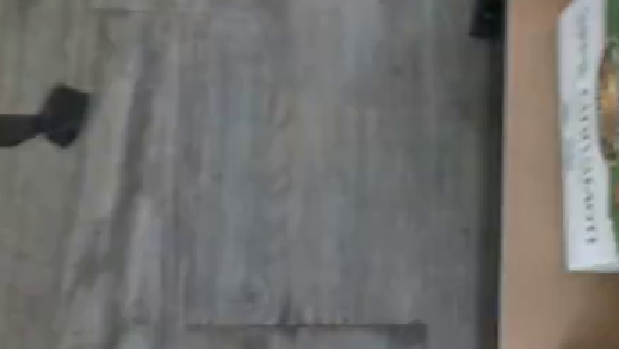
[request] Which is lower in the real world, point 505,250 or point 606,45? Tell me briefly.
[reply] It's point 505,250.
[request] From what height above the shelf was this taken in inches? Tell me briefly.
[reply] It's 15.7 inches up.
